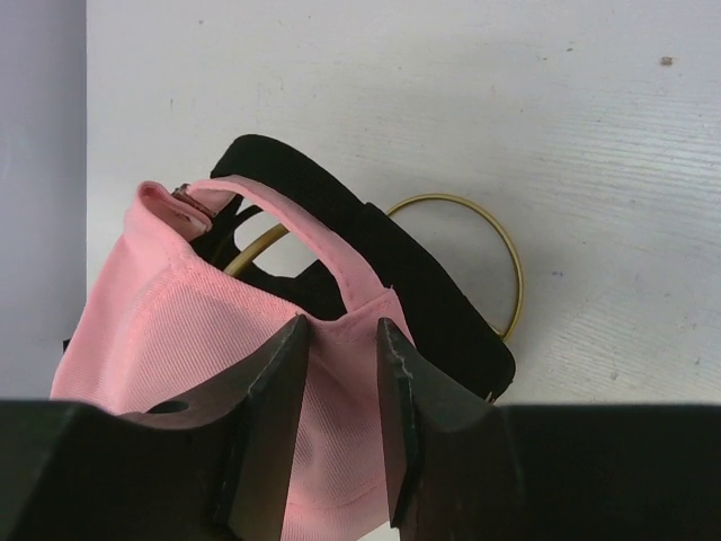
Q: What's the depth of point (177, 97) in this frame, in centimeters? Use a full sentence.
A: Point (177, 97) has a depth from the camera of 52.2 cm.
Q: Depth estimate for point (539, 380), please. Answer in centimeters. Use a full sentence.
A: Seen from the camera, point (539, 380) lies at a depth of 32.5 cm.
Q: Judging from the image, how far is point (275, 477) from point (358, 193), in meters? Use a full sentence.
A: Between point (275, 477) and point (358, 193), the distance is 0.323 m.
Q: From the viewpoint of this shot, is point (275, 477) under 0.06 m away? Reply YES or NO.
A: NO
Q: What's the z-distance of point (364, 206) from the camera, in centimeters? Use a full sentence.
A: The camera is separated from point (364, 206) by 16.8 cm.
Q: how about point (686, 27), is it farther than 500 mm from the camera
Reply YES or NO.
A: NO
